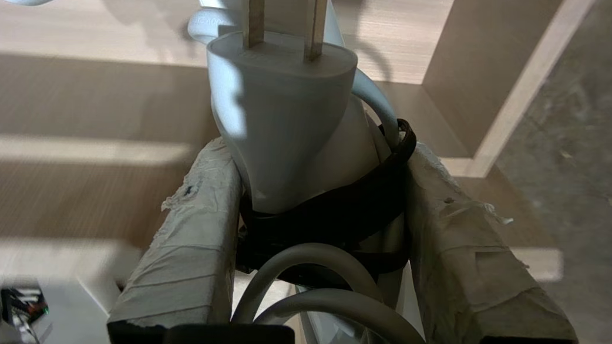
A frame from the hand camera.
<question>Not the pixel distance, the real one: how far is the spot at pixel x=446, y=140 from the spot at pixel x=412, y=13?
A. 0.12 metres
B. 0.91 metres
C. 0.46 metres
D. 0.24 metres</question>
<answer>A</answer>
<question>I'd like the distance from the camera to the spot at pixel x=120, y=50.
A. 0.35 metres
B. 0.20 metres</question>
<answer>A</answer>
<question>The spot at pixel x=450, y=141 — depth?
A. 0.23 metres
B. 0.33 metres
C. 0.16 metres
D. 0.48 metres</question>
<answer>B</answer>
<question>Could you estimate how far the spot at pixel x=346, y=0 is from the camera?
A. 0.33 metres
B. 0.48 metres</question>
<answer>A</answer>
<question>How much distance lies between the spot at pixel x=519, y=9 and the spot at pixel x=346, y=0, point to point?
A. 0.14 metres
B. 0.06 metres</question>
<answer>A</answer>
